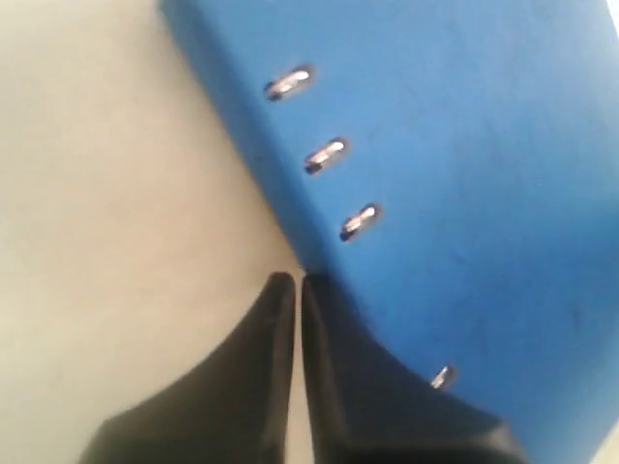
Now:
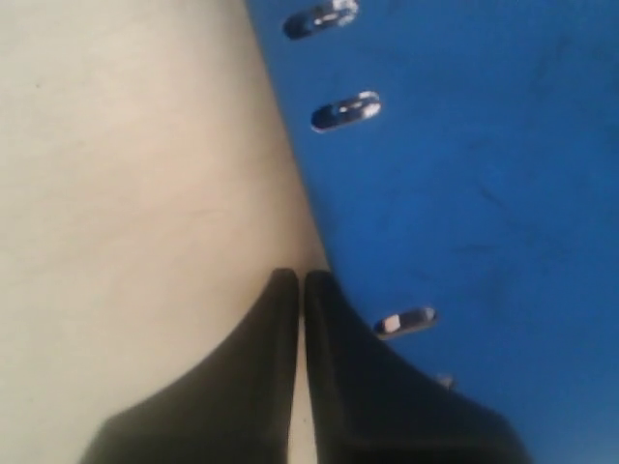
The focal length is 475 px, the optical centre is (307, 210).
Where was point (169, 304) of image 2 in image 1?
[102, 373]
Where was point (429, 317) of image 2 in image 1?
hidden
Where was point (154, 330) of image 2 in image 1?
[85, 399]
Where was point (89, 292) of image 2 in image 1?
[22, 361]
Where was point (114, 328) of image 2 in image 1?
[45, 397]
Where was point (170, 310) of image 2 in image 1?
[103, 379]
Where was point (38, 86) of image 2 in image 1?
out of view
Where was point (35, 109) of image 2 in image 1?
out of view
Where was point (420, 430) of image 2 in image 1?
on the gripper
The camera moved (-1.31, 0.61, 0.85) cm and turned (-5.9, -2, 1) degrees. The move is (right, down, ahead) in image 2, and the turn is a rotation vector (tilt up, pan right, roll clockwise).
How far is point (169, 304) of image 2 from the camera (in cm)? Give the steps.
Same point in image 1: (102, 373)
Lens distortion: small
Corrected for the turn = (102, 373) rotated by (5.9, 2, -1) degrees = (129, 321)
Shift in x = 129 - 169 = -40 px
Pixels from centre = 129 - 307 = -178 px
Depth = (focal length × move right - pixels from centre × move ahead) / shift = (475 × (-1.31) - (-178) × 0.85) / (-40) = (-622.25 - (-151.3)) / (-40) = -470.95 / (-40) = 11.8 cm
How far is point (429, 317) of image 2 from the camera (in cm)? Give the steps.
Same point in image 1: hidden, so can't triangulate
Depth by eye ≈ 13.7 cm
